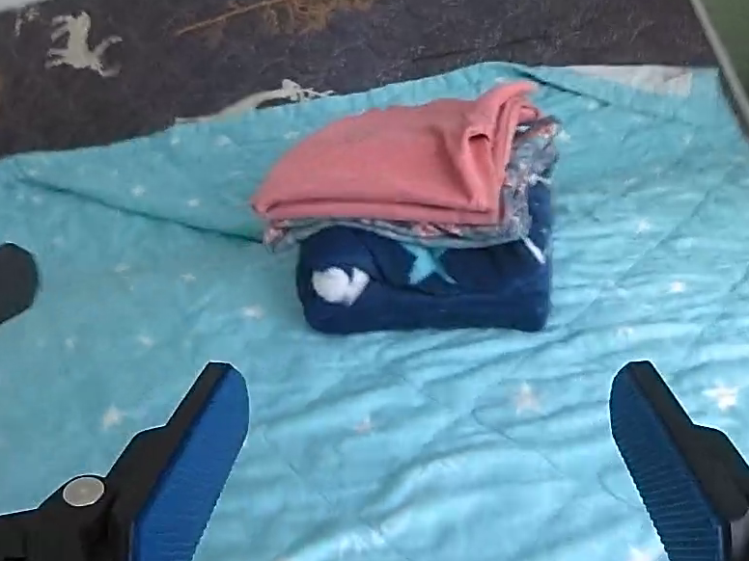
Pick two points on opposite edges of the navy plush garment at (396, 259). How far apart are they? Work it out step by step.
True size ~ 19.0 cm
Endpoints: (298, 261), (550, 257)
Size in pixels = sqrt((550 - 298)**2 + (261 - 257)**2) = 252 px
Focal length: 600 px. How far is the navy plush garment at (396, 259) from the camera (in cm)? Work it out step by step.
Distance from the camera = focal length * true size / size in pixels = 600 * 19.0 / 252 = 45.2 cm
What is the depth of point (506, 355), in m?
0.41
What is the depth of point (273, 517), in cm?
29.8
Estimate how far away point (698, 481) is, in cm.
7.7
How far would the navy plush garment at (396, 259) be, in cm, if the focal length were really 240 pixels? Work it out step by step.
Distance from the camera = focal length * true size / size in pixels = 240 * 19.0 / 252 = 18.1 cm
